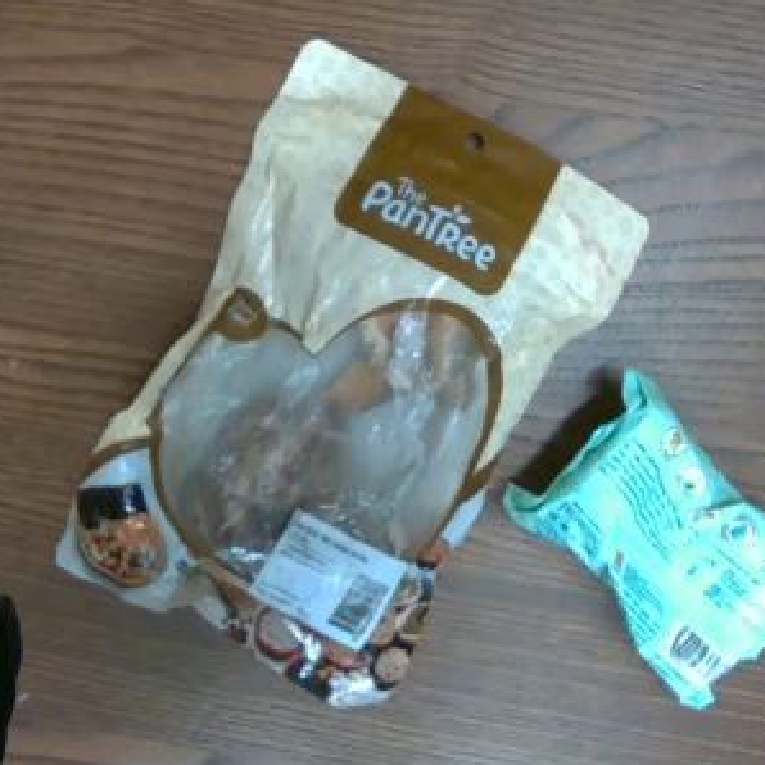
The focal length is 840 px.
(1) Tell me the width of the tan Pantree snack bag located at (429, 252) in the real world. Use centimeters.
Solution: 12.9
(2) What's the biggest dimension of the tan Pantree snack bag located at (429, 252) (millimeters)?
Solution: 217
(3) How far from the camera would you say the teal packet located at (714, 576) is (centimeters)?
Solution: 31.1
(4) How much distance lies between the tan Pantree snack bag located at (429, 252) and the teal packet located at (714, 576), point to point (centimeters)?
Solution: 16.1
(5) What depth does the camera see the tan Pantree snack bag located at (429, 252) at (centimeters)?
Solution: 30.6
